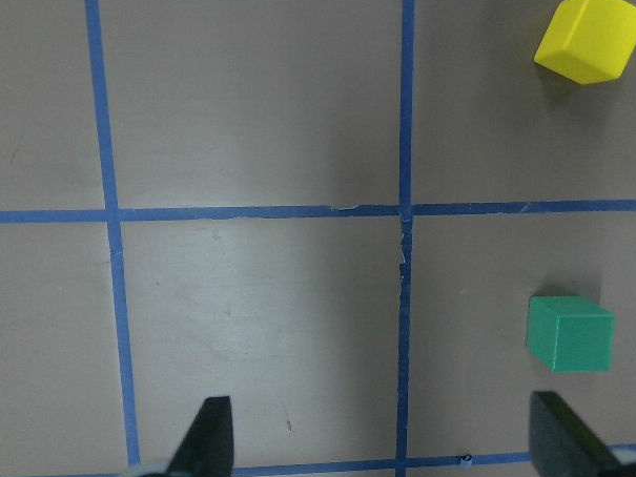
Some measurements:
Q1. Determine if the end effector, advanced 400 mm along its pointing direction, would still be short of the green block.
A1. No

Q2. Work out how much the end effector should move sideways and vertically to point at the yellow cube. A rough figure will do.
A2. Aiming the tool tip at the yellow cube without moving forward requires 169 mm right and 178 mm up.

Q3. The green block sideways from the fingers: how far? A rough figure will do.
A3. Relative to the jaws, the side-to-side position of the green block is 172 mm right.

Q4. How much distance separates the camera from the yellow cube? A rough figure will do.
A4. Looking through the camera, the yellow cube is about 348 mm away.

